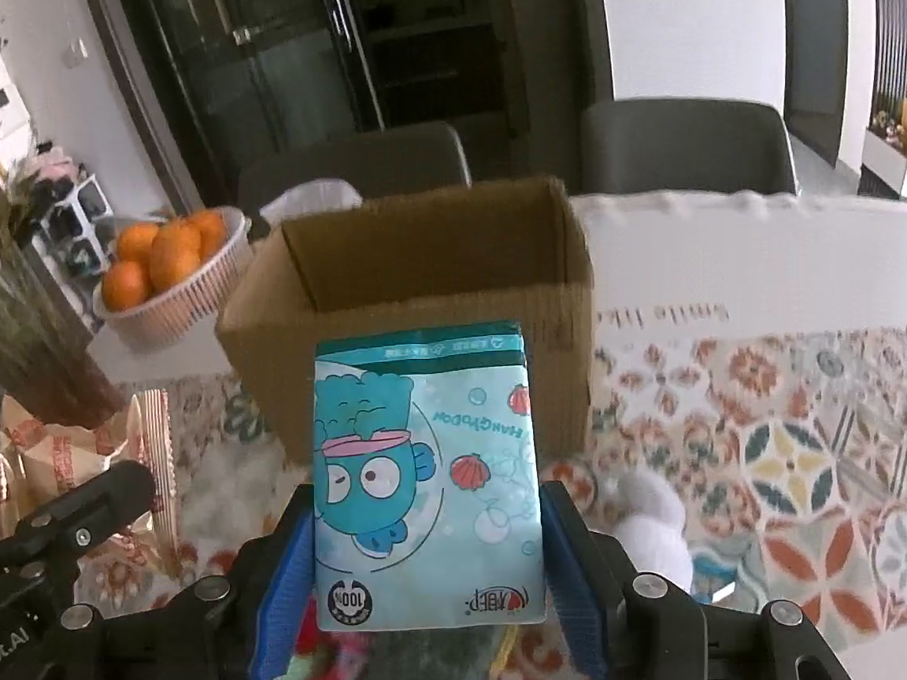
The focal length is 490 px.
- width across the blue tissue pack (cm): 5
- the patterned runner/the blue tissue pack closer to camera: blue tissue pack
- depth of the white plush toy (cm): 25
